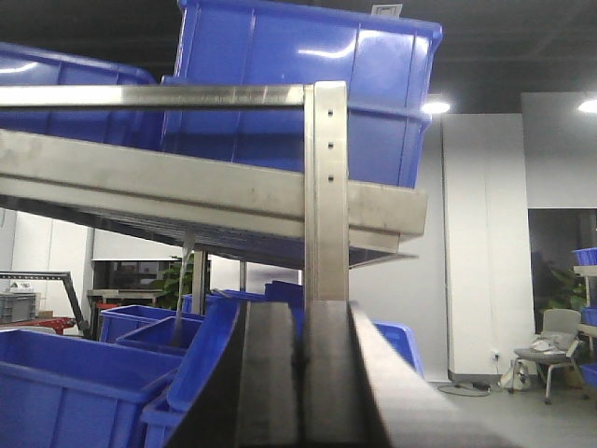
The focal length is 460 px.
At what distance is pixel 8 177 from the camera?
0.741 metres

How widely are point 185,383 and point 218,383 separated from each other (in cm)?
75.0

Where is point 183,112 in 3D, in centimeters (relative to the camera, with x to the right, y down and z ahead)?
(-19.7, -16.3, 78.5)

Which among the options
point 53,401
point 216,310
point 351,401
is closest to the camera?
point 351,401

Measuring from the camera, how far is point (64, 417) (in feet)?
2.543

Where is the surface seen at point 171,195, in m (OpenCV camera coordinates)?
(-0.199, -0.020, 0.719)

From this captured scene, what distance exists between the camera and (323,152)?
2.232 feet

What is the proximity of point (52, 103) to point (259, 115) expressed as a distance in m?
0.316

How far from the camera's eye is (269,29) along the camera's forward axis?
788mm

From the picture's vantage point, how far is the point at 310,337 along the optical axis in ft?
0.321

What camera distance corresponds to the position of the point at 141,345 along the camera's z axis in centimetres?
112.8

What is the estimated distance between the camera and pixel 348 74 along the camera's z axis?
79.0 cm

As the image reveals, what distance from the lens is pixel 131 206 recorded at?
0.736 m

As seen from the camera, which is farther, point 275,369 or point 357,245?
point 357,245

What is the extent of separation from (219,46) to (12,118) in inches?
14.26

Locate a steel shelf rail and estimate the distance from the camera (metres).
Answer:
(187,187), 0.717 metres

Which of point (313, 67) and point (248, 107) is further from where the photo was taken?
point (313, 67)

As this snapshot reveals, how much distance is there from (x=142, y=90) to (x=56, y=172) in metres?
0.191
